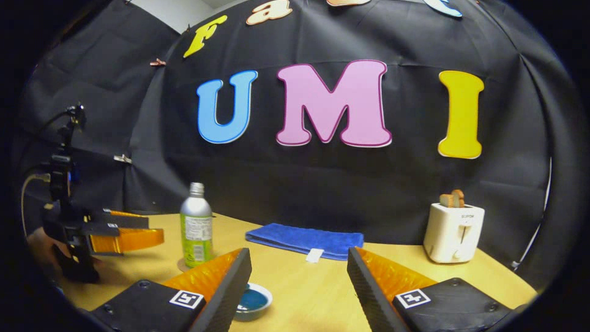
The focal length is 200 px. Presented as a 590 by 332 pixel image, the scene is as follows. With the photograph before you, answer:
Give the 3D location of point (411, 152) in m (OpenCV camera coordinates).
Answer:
(0.340, -0.044, 0.505)

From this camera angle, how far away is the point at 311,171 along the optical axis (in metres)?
0.660

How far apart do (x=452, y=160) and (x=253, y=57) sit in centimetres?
88.6

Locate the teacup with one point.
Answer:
(253, 301)

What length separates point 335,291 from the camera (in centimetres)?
30.6

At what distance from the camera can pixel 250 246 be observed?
1.795 feet

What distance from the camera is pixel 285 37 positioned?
2.200 feet

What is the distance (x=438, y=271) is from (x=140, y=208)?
148.4 centimetres

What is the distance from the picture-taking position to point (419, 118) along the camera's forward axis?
480mm

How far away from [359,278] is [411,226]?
22.22 inches

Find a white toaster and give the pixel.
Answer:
(453,232)

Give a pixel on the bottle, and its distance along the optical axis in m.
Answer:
(196, 234), 0.328 m

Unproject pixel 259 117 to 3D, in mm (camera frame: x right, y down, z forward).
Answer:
(-135, -209, 729)

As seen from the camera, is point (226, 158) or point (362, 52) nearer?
point (362, 52)

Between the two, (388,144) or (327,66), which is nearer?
(388,144)

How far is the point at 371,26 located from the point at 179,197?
51.21 inches

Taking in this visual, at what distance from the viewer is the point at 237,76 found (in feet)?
2.515

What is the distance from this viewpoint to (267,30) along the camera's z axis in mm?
710

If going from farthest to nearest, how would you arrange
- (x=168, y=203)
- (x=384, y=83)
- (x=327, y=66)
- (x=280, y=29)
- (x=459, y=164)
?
(x=168, y=203) → (x=280, y=29) → (x=327, y=66) → (x=384, y=83) → (x=459, y=164)

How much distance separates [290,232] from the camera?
0.653 meters
